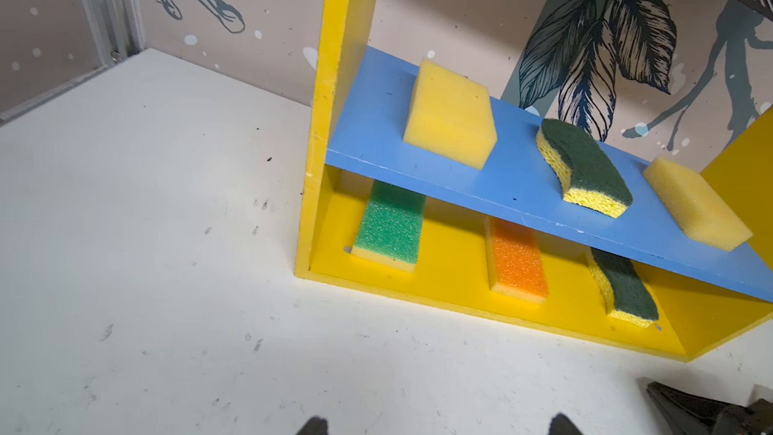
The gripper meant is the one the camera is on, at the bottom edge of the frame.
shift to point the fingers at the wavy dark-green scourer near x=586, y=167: right 0.141 m, up 0.007 m
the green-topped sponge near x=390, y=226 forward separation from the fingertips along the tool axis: 0.268 m
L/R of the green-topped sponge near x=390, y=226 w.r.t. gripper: left
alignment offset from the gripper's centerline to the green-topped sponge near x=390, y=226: left 0.045 m, down 0.061 m
